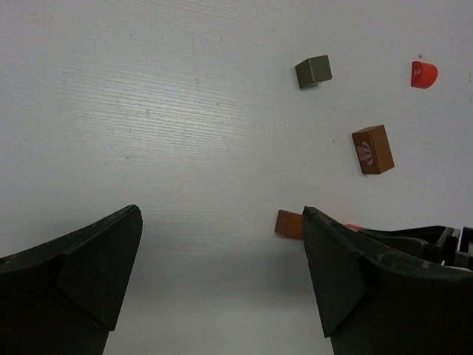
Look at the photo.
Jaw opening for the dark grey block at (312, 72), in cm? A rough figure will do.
Looks like 4 cm.
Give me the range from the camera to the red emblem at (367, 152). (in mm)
That's 382 mm.
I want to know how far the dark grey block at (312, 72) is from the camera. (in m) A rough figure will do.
Depth: 0.34 m.
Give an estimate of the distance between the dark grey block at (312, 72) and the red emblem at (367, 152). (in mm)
132 mm or so.
